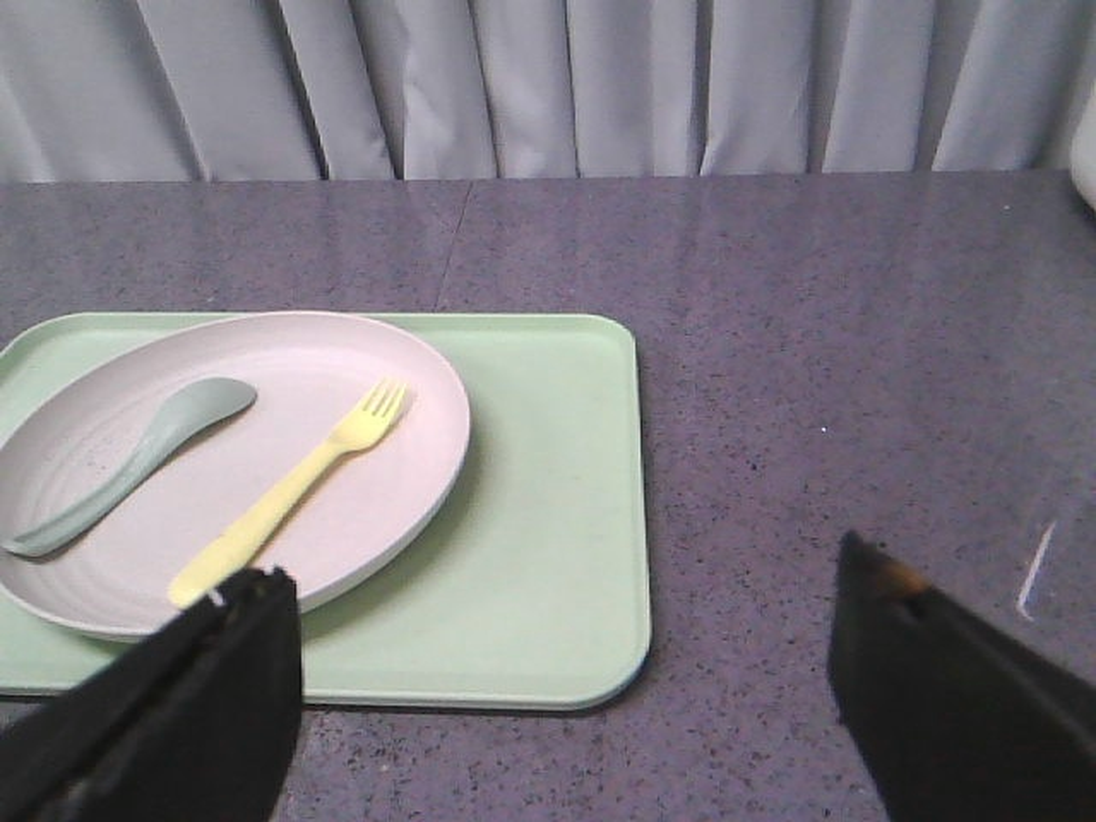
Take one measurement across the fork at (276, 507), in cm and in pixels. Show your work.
Actual size ~ 15.9 cm
Endpoints: (175, 605), (404, 386)
Apparent size = sqrt((404 - 175)**2 + (605 - 386)**2) = 317 px
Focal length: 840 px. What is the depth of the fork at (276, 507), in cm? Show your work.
Distance = focal length * actual size / apparent size = 840 * 15.9 / 317 = 42.1 cm
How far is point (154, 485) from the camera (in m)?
0.417
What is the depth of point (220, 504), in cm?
40.7
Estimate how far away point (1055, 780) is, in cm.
6.8
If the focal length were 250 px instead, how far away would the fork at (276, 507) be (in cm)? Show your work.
Distance = focal length * actual size / apparent size = 250 * 15.9 / 317 = 12.5 cm
